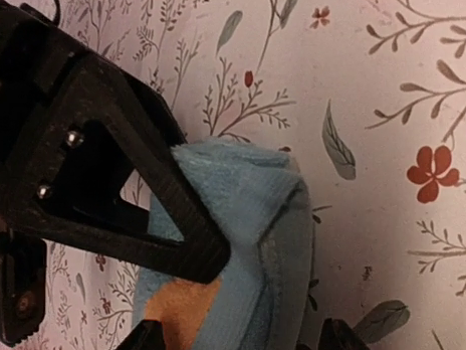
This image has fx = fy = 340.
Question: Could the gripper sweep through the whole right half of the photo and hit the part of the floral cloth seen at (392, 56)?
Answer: yes

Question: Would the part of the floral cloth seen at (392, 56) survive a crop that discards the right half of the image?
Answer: no

